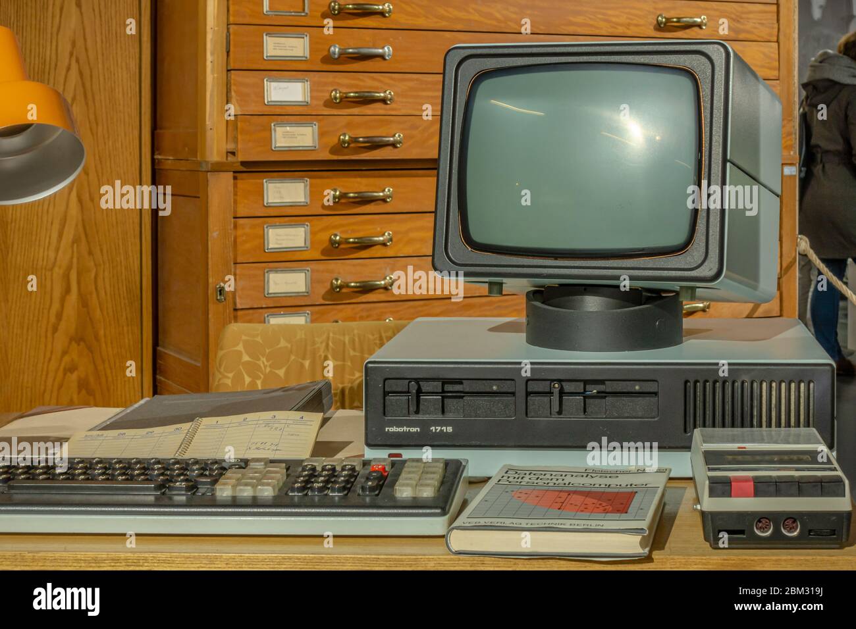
**Does the monitor screen have a width larger than 0.11 m? Yes or no?**
yes

**Before the grasp: does the dark gray monitor bezel fit within a 0.2 m grip aperture? Yes or no?**
no

**Before the grasp: does the robotron 1715 computer fit within a 0.86 m grip aperture? Yes or no?**
yes

